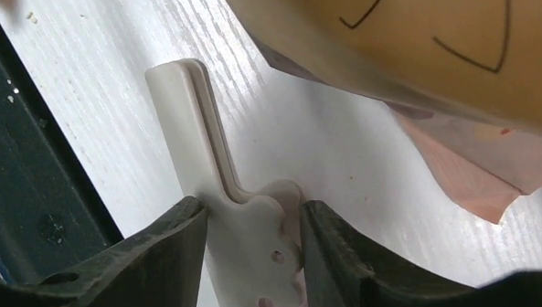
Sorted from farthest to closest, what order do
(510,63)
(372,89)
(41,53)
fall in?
(41,53) > (372,89) > (510,63)

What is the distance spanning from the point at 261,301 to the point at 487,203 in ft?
0.316

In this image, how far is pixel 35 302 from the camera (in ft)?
0.134

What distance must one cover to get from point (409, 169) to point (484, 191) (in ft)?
0.088

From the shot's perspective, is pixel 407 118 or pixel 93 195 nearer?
pixel 407 118

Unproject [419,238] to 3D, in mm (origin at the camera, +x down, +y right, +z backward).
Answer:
(32, 56, -151)

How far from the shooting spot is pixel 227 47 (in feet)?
0.469

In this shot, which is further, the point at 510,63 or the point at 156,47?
the point at 156,47

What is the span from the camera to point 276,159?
15.1cm

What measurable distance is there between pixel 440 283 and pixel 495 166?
69 millimetres

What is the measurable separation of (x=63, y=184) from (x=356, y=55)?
154mm

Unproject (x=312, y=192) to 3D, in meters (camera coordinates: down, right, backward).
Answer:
(0.015, 0.016, -0.153)

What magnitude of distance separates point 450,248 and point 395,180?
0.034 meters

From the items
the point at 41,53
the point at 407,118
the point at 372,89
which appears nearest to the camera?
the point at 372,89

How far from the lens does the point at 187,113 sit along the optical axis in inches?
5.79

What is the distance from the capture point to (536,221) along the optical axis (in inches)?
5.59

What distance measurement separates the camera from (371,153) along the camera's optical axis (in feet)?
0.476

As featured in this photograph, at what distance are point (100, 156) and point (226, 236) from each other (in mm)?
62

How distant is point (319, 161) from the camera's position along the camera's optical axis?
0.149 m

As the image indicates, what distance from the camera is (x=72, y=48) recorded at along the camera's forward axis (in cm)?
15.2

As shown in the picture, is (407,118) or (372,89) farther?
(407,118)

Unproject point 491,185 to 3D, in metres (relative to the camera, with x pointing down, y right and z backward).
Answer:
(0.011, 0.077, -0.139)

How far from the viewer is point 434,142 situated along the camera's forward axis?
0.138m
